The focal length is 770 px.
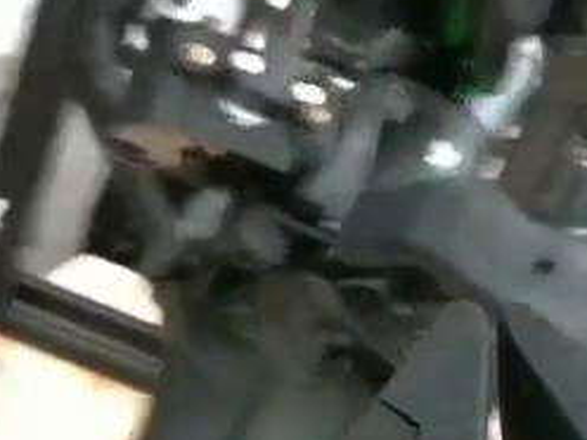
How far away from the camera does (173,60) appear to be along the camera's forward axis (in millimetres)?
201

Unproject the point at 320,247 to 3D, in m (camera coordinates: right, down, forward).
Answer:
(0.008, 0.007, 0.206)

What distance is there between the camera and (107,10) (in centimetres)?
58.2

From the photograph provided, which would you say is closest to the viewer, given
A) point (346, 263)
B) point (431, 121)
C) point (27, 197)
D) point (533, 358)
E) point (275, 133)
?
point (533, 358)

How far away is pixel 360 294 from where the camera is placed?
0.603 ft

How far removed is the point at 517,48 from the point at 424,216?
0.366 ft

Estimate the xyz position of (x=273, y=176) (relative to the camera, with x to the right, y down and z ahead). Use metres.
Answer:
(-0.005, -0.012, 0.215)

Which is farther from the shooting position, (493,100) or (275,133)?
(493,100)

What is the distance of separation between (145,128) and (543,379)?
0.485 ft

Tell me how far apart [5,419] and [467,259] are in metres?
0.483

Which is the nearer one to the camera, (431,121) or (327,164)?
(327,164)

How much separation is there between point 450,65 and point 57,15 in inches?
16.20

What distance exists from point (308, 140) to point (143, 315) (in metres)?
0.547

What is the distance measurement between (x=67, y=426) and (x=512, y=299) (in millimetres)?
478

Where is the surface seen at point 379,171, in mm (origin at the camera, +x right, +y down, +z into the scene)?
(26, -14, 224)

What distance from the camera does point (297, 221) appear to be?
0.214 meters

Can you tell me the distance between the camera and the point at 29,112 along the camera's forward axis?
1.978 ft

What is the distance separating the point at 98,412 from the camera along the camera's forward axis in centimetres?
60.0

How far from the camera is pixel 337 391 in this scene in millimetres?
197

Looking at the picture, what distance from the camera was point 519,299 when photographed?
0.158 m

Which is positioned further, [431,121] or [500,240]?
[431,121]

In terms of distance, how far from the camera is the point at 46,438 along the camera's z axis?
55.5 centimetres

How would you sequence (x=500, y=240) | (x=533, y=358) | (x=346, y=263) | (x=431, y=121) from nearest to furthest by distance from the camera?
(x=533, y=358) → (x=500, y=240) → (x=346, y=263) → (x=431, y=121)
